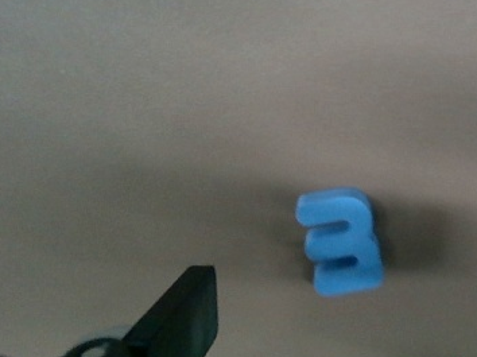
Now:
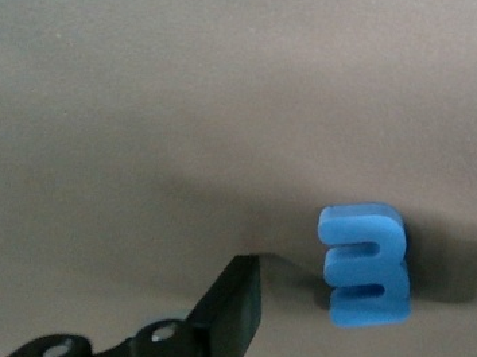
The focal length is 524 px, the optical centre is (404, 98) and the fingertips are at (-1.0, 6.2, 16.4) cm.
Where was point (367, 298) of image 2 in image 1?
[345, 269]
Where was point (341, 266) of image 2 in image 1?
[320, 243]
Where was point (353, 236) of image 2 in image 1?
[327, 214]
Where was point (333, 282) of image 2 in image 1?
[313, 257]
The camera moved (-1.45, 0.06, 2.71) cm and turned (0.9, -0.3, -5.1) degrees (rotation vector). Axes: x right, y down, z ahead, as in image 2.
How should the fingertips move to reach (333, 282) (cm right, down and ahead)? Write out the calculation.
Match in image 1: (313, 257)
Lens distortion: small
With the camera's turn undone = (313, 257) rotated by (-0.9, 0.3, 5.1) degrees = (301, 257)
Disparity in x = 301 − 333 = -32 px
Pixels from centre = 301 − 404 = -103 px
Depth = (focal length × move right − pixels from centre × move ahead) / disparity = (524 × (-1.45) − (-103) × 2.71) / (-32) = (-759.8 − (-279.13)) / (-32) = -480.67 / (-32) = 15.0 cm
Right of the camera = (x − centre x) × depth / focal length = (333 − 404) × 15.0 / 524 = -2.0 cm
Down from the camera = (y − centre y) × depth / focal length = (282 − 98) × 15.0 / 524 = 5.3 cm
From the fingertips = (right, down, depth) − fingertips = (-2.0, 5.3, 15.0) − (-1.0, 6.2, 16.4) = (-1.0, -0.9, -1.4) cm
Between the fingers? maybe
